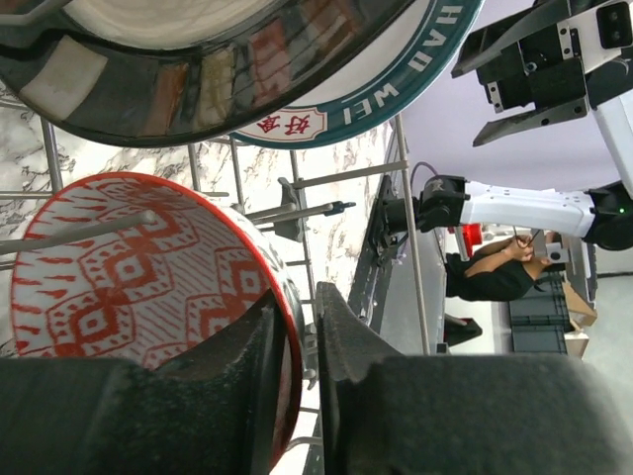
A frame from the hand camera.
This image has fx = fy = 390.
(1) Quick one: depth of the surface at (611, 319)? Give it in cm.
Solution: 251.7
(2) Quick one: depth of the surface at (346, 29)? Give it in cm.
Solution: 9.2
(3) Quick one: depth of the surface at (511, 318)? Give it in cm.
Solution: 255.6
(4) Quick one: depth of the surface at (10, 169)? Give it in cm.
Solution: 19.1
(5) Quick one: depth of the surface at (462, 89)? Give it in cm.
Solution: 82.0
